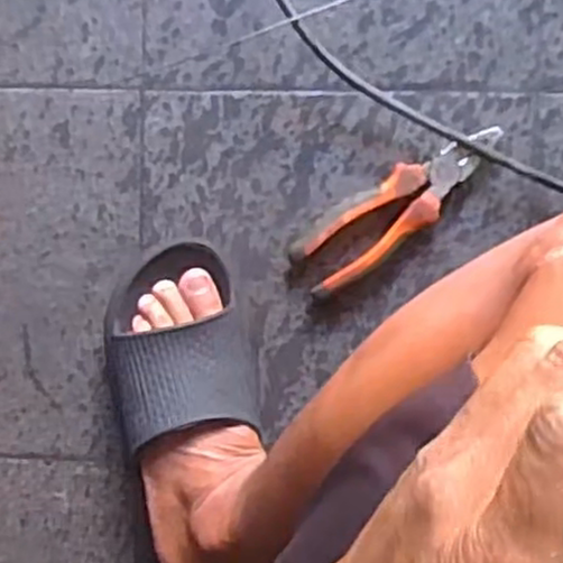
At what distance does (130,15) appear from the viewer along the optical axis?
64.2 cm

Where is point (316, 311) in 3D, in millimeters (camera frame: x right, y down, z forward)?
(27, 24, 649)

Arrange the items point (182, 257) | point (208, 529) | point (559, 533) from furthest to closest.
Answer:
point (182, 257)
point (208, 529)
point (559, 533)

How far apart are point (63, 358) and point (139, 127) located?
0.640 ft

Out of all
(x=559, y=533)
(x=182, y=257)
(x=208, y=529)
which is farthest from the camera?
(x=182, y=257)

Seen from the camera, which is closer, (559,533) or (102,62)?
(559,533)

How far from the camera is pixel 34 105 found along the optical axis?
64.5 centimetres

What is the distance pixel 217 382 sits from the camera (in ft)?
1.934

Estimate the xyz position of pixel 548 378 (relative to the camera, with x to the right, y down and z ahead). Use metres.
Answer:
(0.068, 0.025, 0.215)

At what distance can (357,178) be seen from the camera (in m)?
0.646

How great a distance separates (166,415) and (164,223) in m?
0.158

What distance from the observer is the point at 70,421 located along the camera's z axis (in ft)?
2.149

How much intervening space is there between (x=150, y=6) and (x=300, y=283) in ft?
0.800

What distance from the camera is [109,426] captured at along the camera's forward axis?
0.657 metres

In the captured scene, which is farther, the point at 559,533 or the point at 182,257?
the point at 182,257

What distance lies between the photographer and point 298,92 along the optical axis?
641 mm

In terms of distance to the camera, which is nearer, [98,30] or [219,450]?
[219,450]

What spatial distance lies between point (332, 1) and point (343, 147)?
0.109 m

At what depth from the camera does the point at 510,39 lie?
641 millimetres

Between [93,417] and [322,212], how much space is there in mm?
248

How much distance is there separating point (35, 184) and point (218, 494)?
0.937 ft

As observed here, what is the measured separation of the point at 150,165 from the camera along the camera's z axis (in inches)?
25.47

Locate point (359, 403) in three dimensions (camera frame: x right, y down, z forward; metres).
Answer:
(0.036, 0.057, 0.384)
